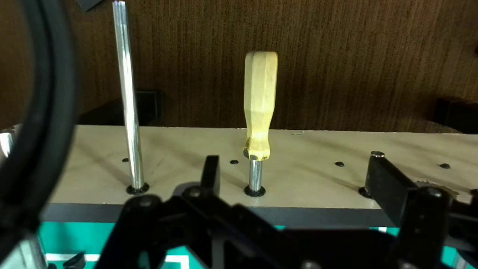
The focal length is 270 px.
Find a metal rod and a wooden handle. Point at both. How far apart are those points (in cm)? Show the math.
Metal rod: at (254, 163), depth ≈ 32.5 cm
Wooden handle: at (261, 60), depth ≈ 27.8 cm
Difference across the image ≈ 11.0 cm
Depth difference = 32.5 − 27.8 = 4.7 cm
Total distance = √(difference across the image² + depth difference²) = √(11.0² + 4.7²) = 12.0 cm
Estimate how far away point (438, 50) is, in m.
1.106
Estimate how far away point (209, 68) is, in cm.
110.4
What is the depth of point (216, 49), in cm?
108.1
